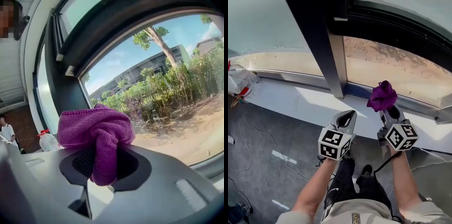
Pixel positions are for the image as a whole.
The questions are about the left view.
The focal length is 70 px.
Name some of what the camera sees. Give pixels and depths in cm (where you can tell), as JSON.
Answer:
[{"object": "person", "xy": [7, 130]}, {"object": "cloth", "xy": [96, 131], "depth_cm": 8.0}, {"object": "bottle", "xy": [48, 141]}, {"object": "glass", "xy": [174, 92]}]

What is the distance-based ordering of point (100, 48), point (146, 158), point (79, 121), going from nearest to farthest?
point (146, 158), point (79, 121), point (100, 48)

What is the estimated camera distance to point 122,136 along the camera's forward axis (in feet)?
0.296

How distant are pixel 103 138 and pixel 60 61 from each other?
1.138 feet

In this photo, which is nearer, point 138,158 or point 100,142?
point 138,158

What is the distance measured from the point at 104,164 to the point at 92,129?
52 millimetres

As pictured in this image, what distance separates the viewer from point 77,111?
77 mm

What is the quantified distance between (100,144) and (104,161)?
0.024 m

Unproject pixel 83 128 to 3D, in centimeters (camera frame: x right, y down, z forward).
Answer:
(-3.4, 2.0, 7.5)

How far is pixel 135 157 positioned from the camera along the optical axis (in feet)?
0.194

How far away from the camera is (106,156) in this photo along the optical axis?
3.04 inches

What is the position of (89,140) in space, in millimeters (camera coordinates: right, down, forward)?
(-31, 40, 84)

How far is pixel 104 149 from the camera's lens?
78 millimetres

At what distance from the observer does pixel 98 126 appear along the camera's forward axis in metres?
0.083

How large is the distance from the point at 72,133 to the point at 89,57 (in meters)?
0.272

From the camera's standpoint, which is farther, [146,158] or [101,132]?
[101,132]

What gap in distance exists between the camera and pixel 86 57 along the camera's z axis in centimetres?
20.0

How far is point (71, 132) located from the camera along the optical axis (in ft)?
0.224
